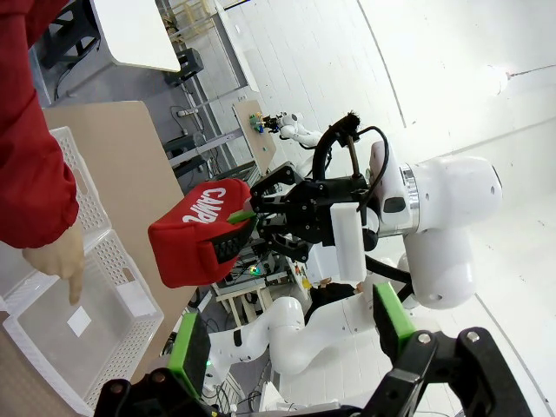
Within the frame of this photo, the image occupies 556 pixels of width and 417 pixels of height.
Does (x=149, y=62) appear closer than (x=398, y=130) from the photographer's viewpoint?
Yes

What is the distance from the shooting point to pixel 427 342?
0.09 meters

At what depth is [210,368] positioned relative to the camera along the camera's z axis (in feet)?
2.97

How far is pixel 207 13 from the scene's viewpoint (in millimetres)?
3291

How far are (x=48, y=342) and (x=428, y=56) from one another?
4.28 metres

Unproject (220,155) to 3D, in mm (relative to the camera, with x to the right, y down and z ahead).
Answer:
(-769, -766, 4012)

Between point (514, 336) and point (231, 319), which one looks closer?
point (514, 336)

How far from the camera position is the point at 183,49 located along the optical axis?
3.54m

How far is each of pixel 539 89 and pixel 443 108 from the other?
1.66m

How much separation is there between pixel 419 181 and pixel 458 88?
4.05 m

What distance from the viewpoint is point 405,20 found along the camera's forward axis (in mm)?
3177

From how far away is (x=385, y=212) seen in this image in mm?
317

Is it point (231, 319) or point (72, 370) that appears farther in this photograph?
point (231, 319)

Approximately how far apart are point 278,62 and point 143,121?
3202 millimetres

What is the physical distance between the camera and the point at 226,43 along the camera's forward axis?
117.24 inches

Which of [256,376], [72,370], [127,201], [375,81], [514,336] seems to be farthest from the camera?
[375,81]

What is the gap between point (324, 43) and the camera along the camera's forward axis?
11.395 feet

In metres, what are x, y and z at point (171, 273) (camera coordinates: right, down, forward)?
(-0.117, 0.064, 0.326)

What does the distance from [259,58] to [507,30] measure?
3447 mm

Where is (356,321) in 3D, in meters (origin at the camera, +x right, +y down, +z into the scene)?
(0.203, 0.284, 0.783)

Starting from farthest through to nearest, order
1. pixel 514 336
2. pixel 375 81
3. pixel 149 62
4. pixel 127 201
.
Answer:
pixel 375 81 → pixel 514 336 → pixel 149 62 → pixel 127 201

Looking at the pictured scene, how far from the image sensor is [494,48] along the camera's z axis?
3.05 meters

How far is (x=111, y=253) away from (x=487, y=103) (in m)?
4.46
